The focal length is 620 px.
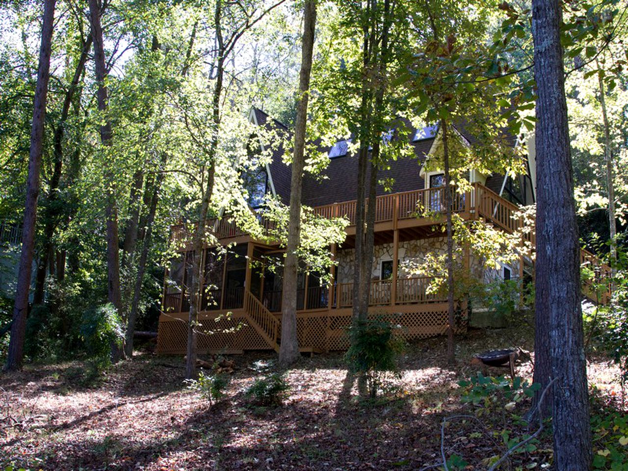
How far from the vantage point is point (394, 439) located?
7.98 m

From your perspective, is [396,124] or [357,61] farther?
[357,61]

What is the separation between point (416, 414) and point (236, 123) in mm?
8632

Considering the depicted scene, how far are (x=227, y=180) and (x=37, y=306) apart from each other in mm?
8314

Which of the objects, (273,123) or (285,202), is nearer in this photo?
(273,123)

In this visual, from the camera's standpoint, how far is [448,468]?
5.14m

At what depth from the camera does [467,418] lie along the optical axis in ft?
26.6

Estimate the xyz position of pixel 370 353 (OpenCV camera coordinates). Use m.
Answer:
(0.93, 1.95, 10.16)

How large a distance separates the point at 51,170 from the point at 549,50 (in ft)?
63.2

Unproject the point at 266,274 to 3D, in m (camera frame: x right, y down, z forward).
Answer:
(-1.85, 1.50, 24.00)

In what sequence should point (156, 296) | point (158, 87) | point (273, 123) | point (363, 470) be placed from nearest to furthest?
1. point (363, 470)
2. point (158, 87)
3. point (273, 123)
4. point (156, 296)

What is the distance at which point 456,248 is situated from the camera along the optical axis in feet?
46.8

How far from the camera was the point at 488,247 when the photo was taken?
13.3m

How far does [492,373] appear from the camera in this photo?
36.1 ft

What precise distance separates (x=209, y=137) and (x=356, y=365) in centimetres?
641

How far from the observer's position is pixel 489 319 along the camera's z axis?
53.3ft

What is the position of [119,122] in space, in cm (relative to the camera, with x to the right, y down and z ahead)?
(-480, -279, 1520)

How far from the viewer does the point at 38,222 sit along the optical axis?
19.8 meters

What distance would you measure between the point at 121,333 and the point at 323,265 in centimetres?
528

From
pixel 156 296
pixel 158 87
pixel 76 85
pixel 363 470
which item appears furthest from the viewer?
pixel 156 296

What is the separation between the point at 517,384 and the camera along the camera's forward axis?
14.5ft

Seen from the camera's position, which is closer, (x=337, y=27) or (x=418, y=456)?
(x=418, y=456)

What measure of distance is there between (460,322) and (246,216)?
647 cm
